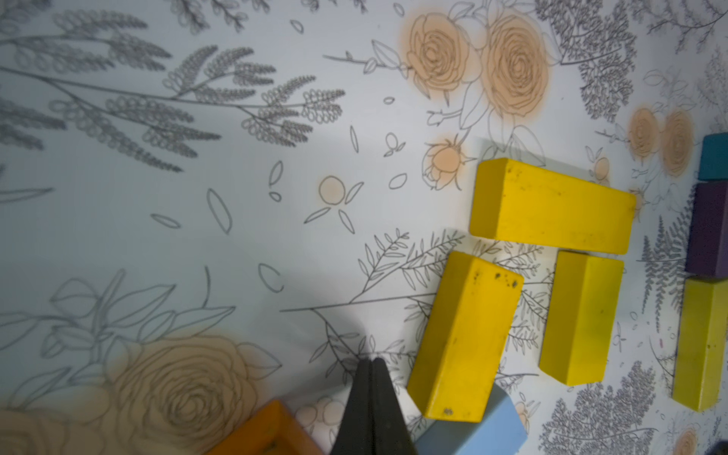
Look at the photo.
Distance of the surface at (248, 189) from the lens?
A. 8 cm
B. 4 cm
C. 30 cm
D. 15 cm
A
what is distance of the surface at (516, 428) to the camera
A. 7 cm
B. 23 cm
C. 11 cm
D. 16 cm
C
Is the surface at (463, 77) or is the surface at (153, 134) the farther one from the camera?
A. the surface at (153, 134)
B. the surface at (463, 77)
B
